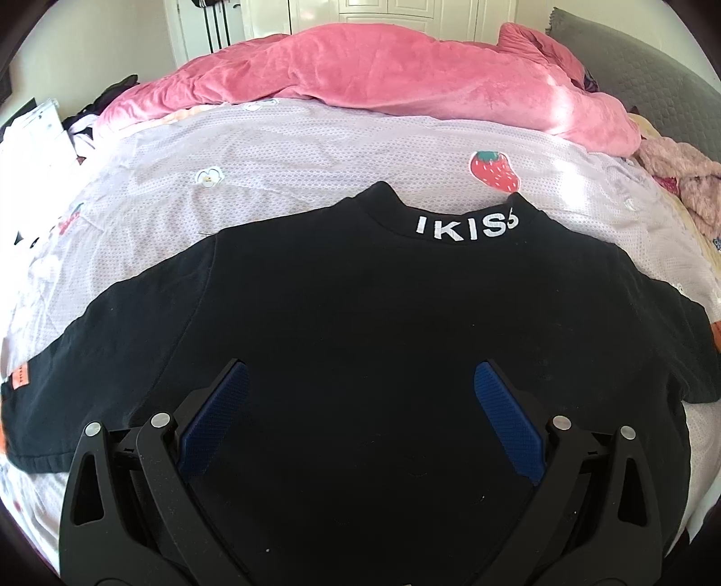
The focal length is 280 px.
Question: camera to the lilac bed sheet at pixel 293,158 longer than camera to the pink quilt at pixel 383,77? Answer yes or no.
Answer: No.

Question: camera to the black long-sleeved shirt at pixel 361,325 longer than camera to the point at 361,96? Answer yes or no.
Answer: No.

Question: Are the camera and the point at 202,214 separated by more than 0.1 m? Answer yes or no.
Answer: Yes.

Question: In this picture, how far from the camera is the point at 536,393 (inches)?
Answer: Approximately 5.1 in.

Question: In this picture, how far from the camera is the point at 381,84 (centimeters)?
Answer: Approximately 31.7 cm.

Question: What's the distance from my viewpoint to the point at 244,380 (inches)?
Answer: Approximately 4.1 in.

